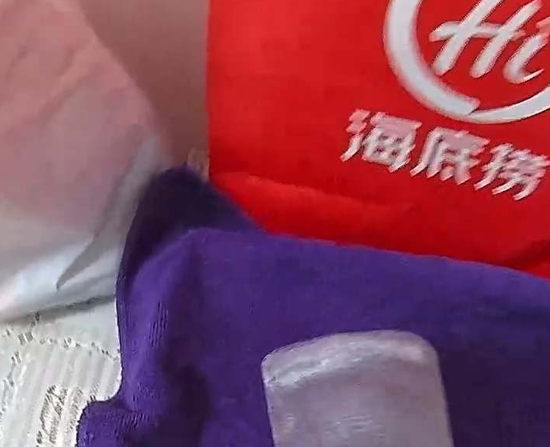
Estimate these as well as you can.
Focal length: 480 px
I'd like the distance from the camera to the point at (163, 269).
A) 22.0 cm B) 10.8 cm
A
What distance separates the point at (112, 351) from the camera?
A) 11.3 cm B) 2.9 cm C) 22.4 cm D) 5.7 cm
C
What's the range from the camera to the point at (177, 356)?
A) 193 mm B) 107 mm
A
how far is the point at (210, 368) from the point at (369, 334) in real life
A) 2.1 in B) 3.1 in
B
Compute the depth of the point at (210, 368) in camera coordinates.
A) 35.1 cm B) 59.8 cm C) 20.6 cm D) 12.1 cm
C
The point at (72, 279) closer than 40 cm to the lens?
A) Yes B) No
A
